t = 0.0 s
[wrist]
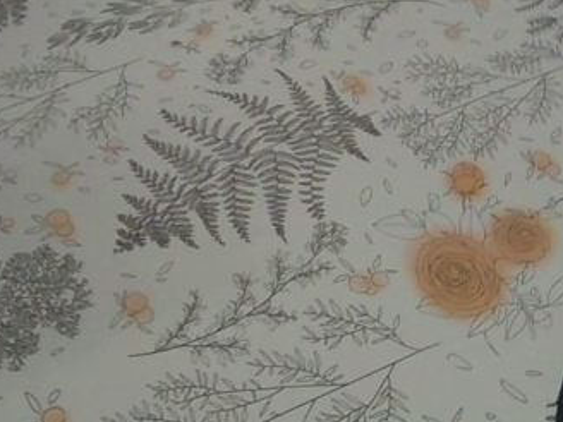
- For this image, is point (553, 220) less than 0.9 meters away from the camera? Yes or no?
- yes
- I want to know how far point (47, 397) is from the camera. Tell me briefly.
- Its depth is about 0.316 meters.
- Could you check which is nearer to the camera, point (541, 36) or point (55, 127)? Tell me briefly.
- Closer: point (55, 127)
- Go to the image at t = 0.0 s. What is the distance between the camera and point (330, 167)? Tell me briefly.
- Roughly 0.394 meters.
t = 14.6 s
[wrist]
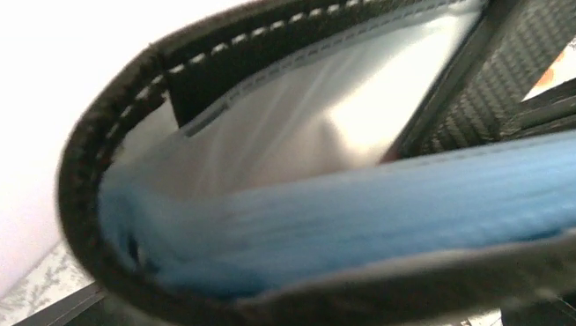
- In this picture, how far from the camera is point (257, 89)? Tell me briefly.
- Approximately 0.061 meters.
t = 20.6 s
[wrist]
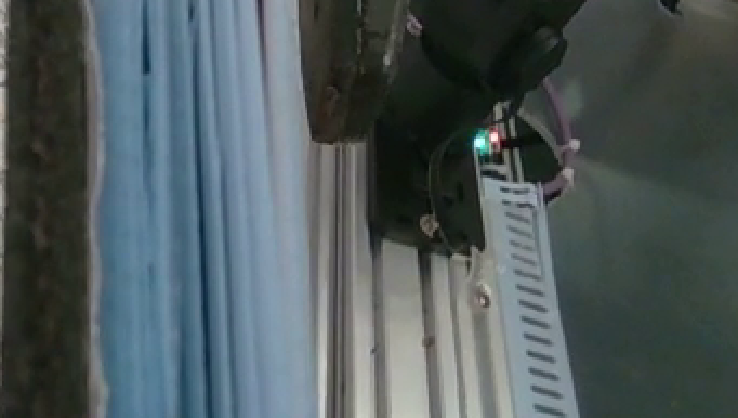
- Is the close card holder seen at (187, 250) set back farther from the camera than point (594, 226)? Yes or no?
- no
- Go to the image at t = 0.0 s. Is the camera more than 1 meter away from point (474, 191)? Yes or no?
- no
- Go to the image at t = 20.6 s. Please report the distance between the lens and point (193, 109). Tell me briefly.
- The depth is 0.074 meters.
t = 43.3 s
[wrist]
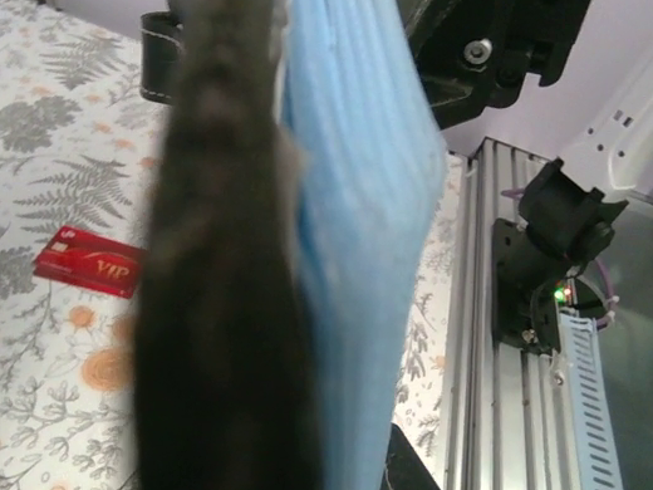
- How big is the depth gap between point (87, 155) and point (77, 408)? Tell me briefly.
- 0.198 meters.
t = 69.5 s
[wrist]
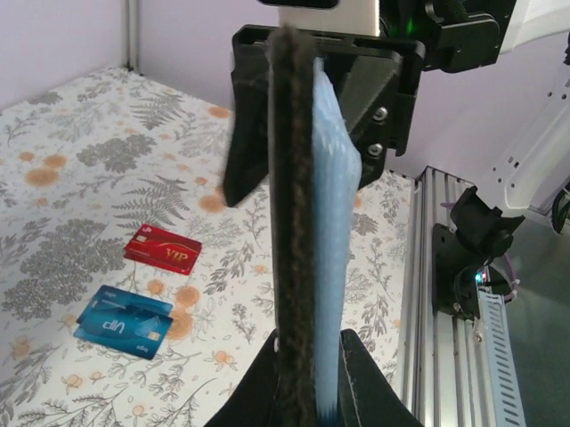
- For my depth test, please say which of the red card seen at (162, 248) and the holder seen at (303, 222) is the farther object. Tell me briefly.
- It would be the red card.
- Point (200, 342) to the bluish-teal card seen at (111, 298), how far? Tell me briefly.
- About 0.114 meters apart.
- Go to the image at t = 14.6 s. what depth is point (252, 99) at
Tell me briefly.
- 0.062 meters, roughly.
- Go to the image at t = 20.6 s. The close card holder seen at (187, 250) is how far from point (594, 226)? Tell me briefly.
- ~0.599 meters
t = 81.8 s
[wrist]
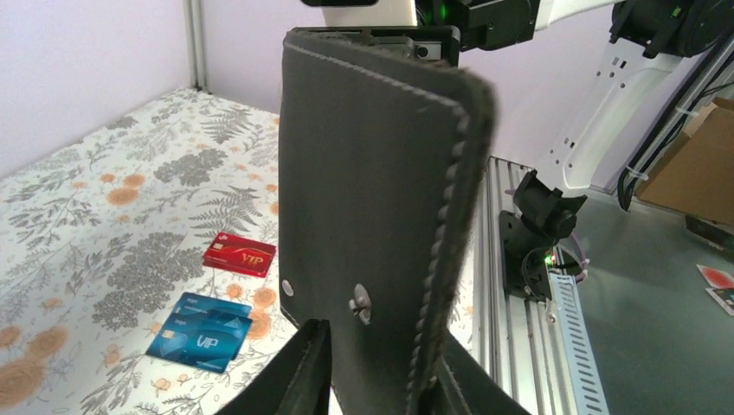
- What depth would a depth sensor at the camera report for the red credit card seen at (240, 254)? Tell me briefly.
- I'd say 0.516 meters.
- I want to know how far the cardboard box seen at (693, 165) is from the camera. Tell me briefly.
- Maybe 0.765 meters.
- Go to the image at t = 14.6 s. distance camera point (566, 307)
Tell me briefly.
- I'd say 0.067 meters.
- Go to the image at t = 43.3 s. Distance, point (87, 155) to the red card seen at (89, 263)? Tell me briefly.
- Close to 0.159 meters.
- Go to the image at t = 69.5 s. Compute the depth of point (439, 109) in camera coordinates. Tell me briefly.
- Its depth is about 0.778 meters.
